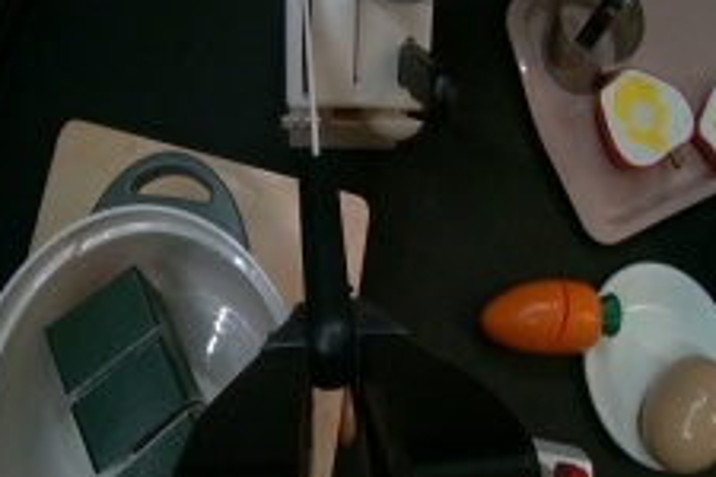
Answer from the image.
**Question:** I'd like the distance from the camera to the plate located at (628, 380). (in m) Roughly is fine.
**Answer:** Somewhere near 0.31 metres.

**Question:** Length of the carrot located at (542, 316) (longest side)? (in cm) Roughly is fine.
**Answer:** About 8 centimetres, I think.

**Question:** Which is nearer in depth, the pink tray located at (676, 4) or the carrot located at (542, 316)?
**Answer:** the carrot

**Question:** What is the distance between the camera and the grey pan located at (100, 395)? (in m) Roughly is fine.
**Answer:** 0.17 metres or so.

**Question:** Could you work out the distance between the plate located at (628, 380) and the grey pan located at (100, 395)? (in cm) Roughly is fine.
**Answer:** About 30 centimetres, straight-line.

